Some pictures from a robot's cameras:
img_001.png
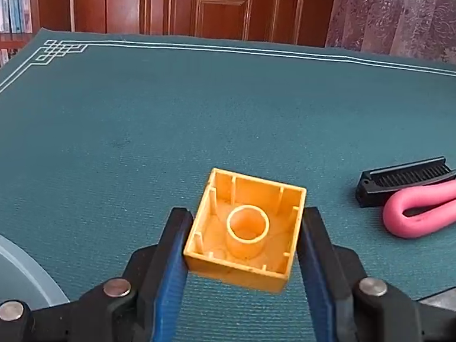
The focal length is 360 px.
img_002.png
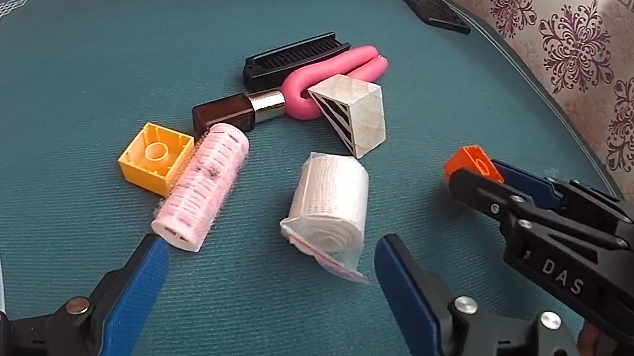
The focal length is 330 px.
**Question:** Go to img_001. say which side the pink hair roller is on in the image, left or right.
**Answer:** right

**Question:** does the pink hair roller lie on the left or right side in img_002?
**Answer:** left

